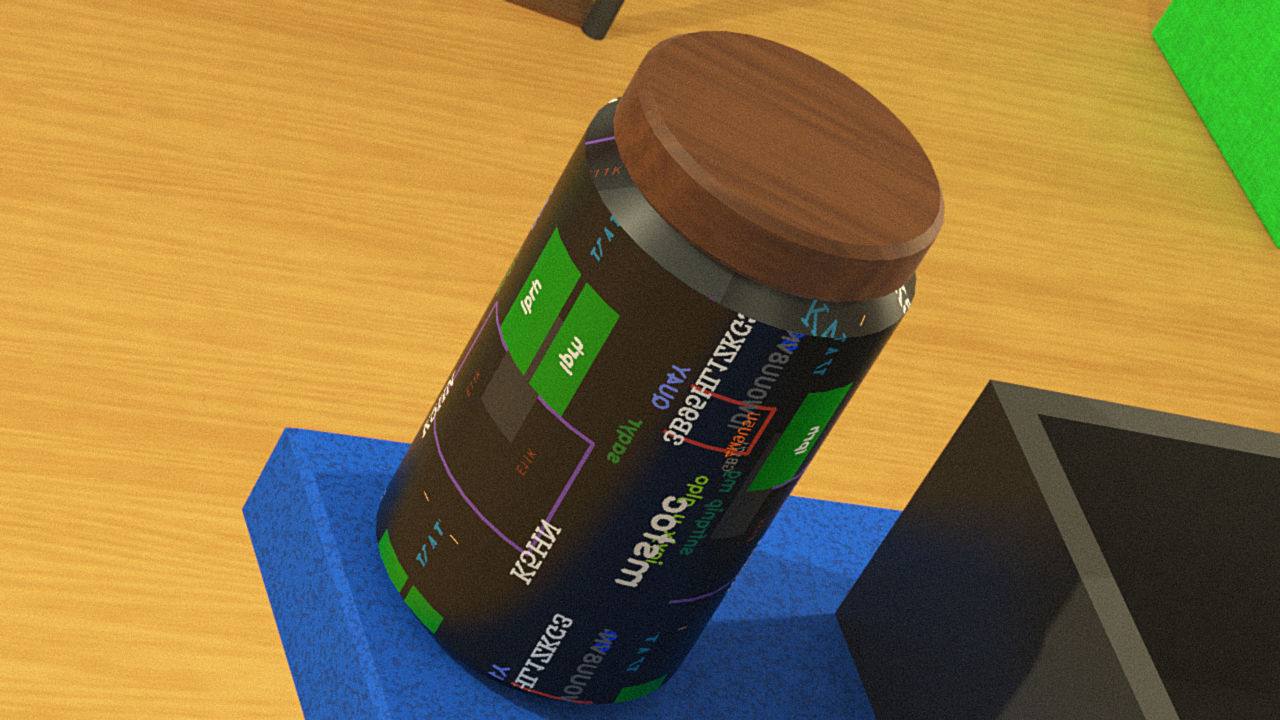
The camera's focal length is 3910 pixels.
The distance from the camera to the spot at (1201, 405) comes out to 2817 millimetres.
The real-world distance between the jar at (658, 367) and the spot at (1201, 405) is approximately 2087 millimetres.
Measured from the camera, the jar at (658, 367) is 769 millimetres away.
